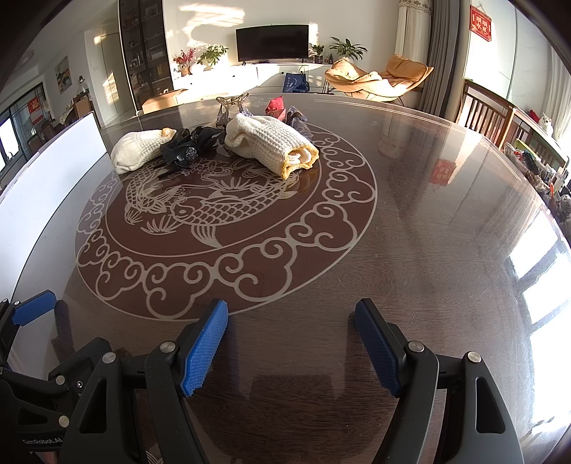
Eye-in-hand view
[INFO] depth at the spot at pixel (325, 189): 18.9 cm
[INFO] viewer distance to the spot at pixel (426, 344): 10.4 cm
[INFO] camera range to the spot at pixel (353, 127): 28.7 cm
[INFO] sensor-to-spot at pixel (373, 66) distance: 187.8 cm
